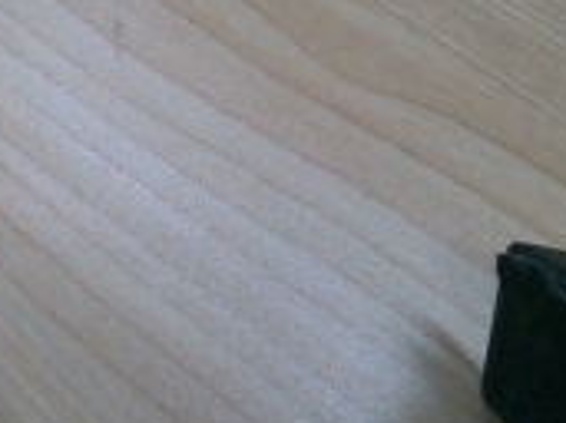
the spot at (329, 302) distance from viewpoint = 112 mm.
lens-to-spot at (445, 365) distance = 112 mm.
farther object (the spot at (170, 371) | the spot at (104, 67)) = The spot at (104, 67).
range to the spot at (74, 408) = 96 mm.
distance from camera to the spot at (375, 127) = 131 mm.
